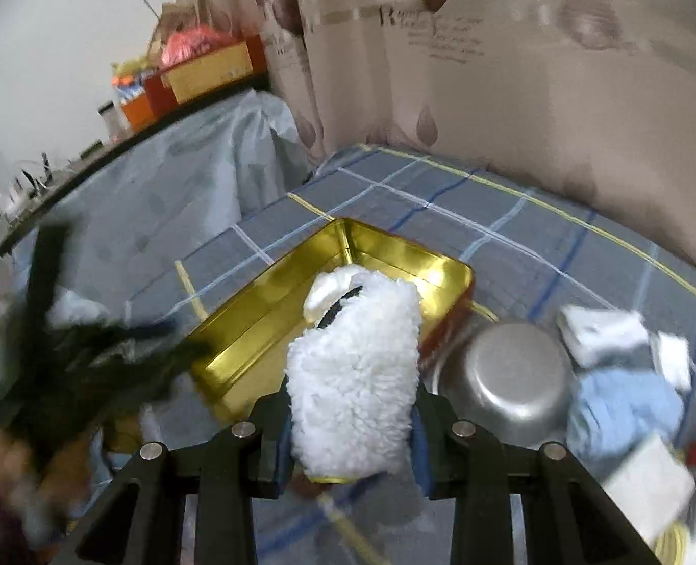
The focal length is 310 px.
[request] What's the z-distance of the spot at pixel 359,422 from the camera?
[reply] 7.6 centimetres
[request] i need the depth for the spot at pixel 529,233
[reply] 34.3 centimetres
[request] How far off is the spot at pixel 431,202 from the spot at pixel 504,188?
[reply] 12.0 centimetres
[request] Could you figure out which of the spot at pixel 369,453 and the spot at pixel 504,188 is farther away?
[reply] the spot at pixel 504,188
